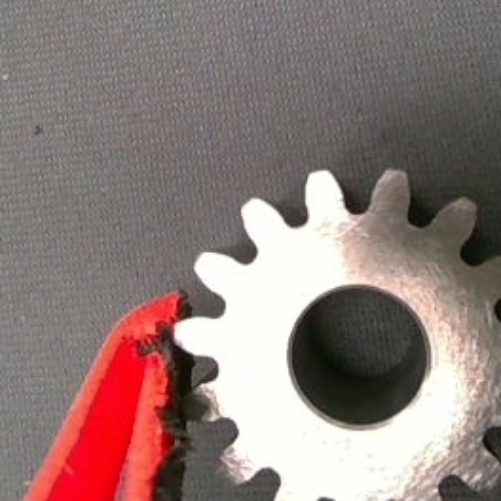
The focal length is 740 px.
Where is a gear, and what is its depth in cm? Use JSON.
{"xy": [395, 454], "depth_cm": 7.9}
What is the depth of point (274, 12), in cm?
10.9
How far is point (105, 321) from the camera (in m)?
0.108
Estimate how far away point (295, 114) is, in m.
0.106
